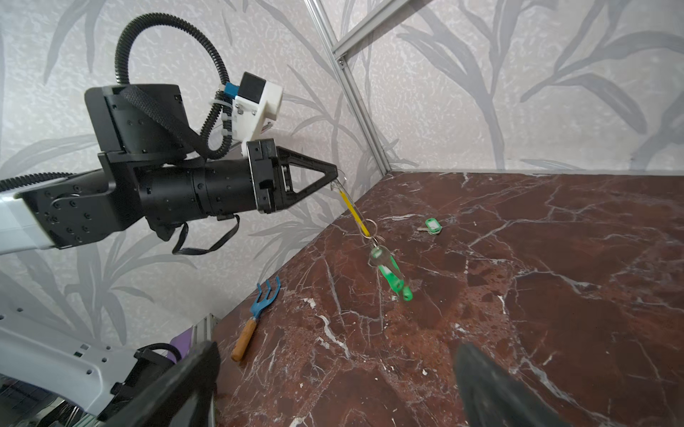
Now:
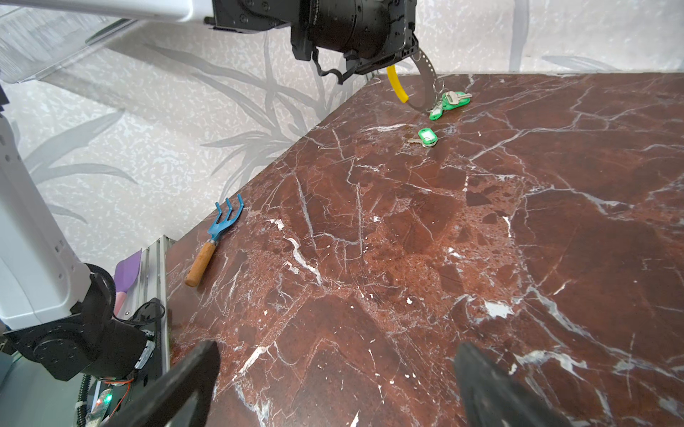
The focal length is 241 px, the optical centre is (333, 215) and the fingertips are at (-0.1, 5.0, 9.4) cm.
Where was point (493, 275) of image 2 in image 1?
[493, 348]
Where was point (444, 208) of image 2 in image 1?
[449, 288]
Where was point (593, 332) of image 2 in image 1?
[577, 398]
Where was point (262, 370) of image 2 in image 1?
out of view
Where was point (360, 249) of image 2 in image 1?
[381, 325]
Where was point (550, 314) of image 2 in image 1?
[541, 382]
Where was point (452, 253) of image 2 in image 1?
[458, 329]
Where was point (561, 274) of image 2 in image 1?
[548, 347]
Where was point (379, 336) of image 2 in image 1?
[401, 406]
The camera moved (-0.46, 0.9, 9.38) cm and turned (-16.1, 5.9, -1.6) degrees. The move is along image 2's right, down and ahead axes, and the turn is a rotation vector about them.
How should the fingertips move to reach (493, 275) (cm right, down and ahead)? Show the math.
Same point in image 1: (493, 348)
Lens distortion: small
Corrected for the turn = (493, 348) rotated by (16.1, -5.9, 1.6) degrees = (443, 268)
Disparity in x = 443 − 493 = -50 px
Pixels from centre = 443 − 333 = 110 px
Depth = (focal length × move right − pixels from centre × move ahead) ÷ disparity = (241 × (-0.46) − 110 × 9.38) ÷ (-50) = (-110.86 − 1031.8) ÷ (-50) = -1142.66 ÷ (-50) = 22.9 cm
Right of the camera ≈ 15.3 cm
Down from the camera ≈ 5.4 cm
Offset = (right, down, depth) − fingertips = (15.3, 5.4, 22.9) − (-0.1, 5.0, 9.4) = (15.4, 0.4, 13.5) cm
Between the fingers? no
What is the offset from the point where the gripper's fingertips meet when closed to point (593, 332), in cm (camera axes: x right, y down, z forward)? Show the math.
Same point in image 1: (577, 398)
Lens distortion: small
Corrected for the turn = (577, 398) rotated by (16.1, -5.9, 1.6) degrees = (499, 303)
Disparity in x = 499 − 593 = -94 px
Pixels from centre = 499 − 333 = 166 px
Depth = (focal length × move right − pixels from centre × move ahead) ÷ disparity = (241 × (-0.46) − 166 × 9.38) ÷ (-94) = (-110.86 − 1557.08) ÷ (-94) = -1667.94 ÷ (-94) = 17.7 cm
Right of the camera ≈ 19.2 cm
Down from the camera ≈ 8.1 cm
Offset = (right, down, depth) − fingertips = (19.2, 8.1, 17.7) − (-0.1, 5.0, 9.4) = (19.3, 3.1, 8.3) cm
Between the fingers? no
